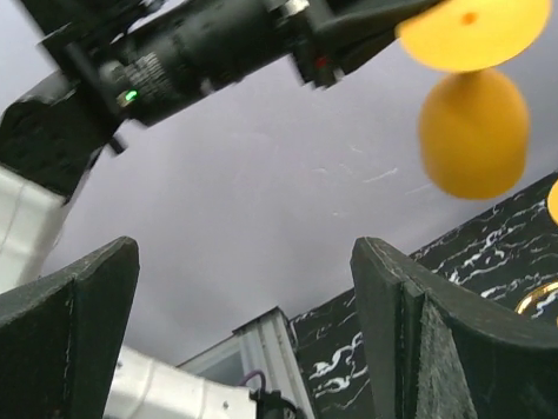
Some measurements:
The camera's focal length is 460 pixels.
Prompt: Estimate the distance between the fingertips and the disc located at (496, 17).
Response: 18.3 cm

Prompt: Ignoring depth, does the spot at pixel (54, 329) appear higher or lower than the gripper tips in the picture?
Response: lower

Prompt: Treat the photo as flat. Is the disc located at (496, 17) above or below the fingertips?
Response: above

